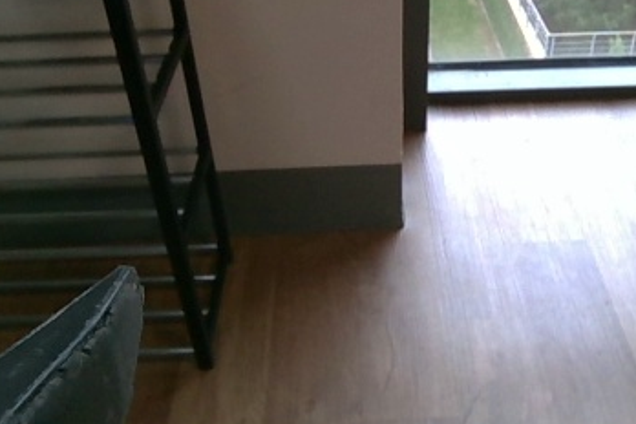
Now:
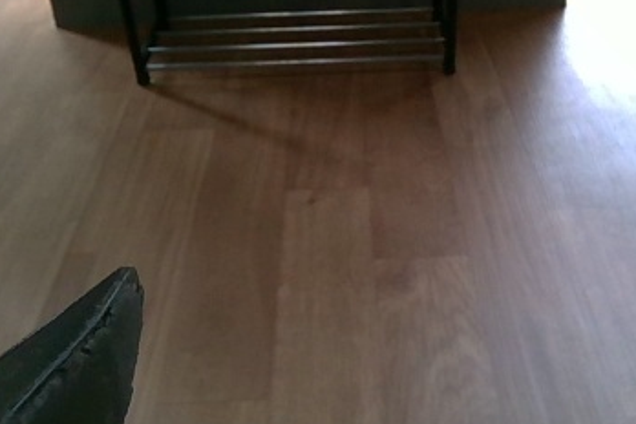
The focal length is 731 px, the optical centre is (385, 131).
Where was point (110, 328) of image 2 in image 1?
on the gripper
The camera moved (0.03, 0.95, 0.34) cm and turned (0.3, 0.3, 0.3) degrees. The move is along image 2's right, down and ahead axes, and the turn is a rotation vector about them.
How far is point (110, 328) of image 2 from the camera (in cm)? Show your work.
In image 1: it moves with the camera, so can't triangulate
Depth: about 8.6 cm
